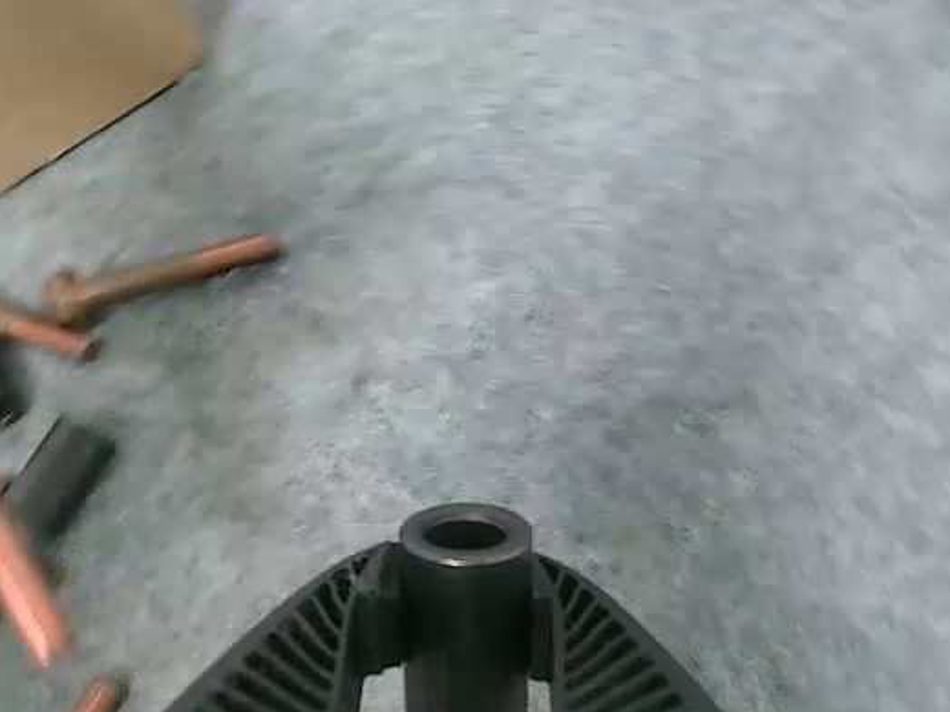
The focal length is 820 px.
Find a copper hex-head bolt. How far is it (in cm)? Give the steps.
Location: (75, 296)
Edge pixels: (49, 301), (271, 260)
Apparent span = √((271 - 49)² + (301 - 260)²) = 226 px
Real span ≈ 6.9 cm
Distance from the camera = focal length · real span / apparent span = 820 · 6.9 / 226 = 25.0 cm
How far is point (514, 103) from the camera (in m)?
0.286
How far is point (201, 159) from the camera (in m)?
0.293
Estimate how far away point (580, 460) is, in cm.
24.0
